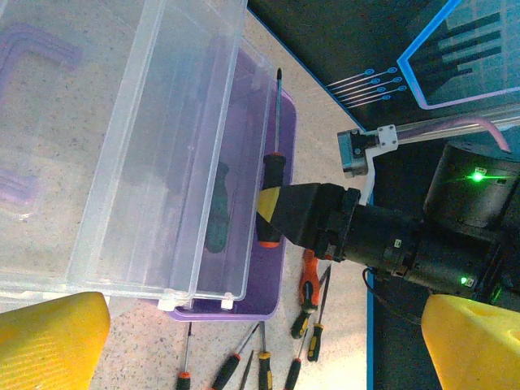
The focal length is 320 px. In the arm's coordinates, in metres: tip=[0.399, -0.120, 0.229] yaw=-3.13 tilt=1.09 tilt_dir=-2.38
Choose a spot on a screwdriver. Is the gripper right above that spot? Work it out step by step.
Screwdriver: at (228, 367)
Where the gripper would land: (16, 275)
Error right in the picture ~ 0.215 m
Error up in the picture ~ -0.114 m
Picture right, in the arm's axes = (cos(yaw), sin(yaw)) = (cos(-3.13), sin(-3.13)) = (-1.000, -0.012)
Picture up, in the arm's axes = (-sin(yaw), cos(yaw)) = (0.012, -1.000)
Move = error right * picture right + error up * picture up = 0.215 * (-1.000, -0.012) + (-0.114) * (0.012, -1.000) = (-0.216, 0.111) m
Target = tip + move = (0.399, -0.120) + (-0.216, 0.111) = (0.183, -0.009) m
Distance to move = sqrt((-0.216)**2 + 0.111**2) = 0.243 m
Lined up (within 0.02 m)? 0.243 >= 0.02, so no
